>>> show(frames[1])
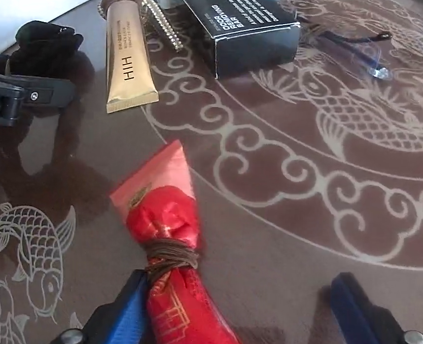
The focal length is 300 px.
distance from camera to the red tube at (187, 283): 101mm
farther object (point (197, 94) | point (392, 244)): point (197, 94)
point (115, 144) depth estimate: 169mm
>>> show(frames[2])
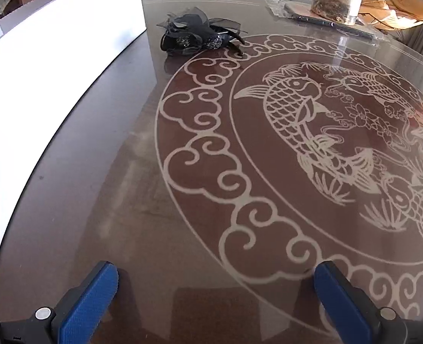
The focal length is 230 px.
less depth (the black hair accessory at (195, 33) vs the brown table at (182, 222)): the brown table
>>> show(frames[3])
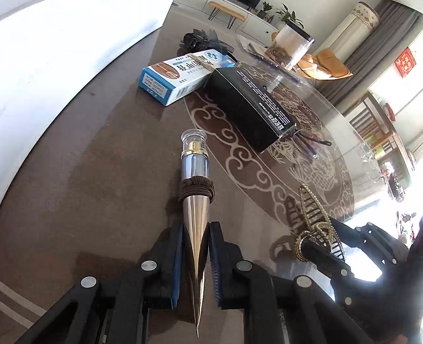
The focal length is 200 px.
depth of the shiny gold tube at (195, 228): 109mm
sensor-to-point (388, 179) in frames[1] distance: 145mm
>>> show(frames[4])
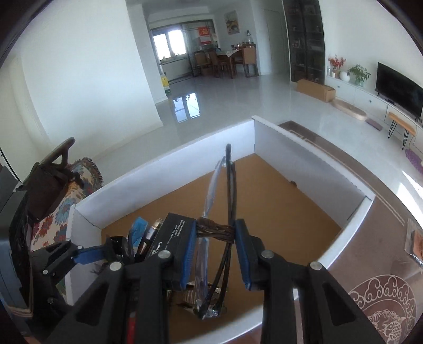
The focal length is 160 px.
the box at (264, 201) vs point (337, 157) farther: point (337, 157)
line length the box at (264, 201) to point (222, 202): 84mm
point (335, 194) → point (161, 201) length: 352mm
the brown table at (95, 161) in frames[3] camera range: 124mm
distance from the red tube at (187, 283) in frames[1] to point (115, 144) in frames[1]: 99mm
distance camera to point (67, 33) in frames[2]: 145mm
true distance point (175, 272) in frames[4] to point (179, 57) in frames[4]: 5618mm
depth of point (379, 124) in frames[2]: 171mm
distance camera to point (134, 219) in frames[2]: 127mm
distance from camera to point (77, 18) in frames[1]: 277mm
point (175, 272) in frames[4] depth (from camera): 66mm
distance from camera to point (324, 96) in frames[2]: 187mm
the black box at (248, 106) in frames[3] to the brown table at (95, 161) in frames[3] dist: 153mm
